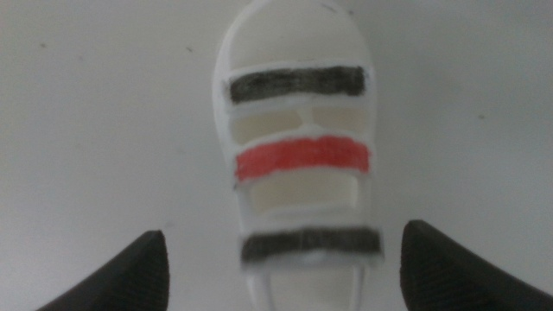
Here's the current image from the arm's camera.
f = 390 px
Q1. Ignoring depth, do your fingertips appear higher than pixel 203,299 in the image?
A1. Yes.

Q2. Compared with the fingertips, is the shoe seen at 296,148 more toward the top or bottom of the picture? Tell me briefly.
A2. The shoe seen at 296,148 is closer to the top edge than the fingertips.

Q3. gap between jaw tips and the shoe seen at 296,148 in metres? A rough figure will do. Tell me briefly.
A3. Roughly 0.03 metres.

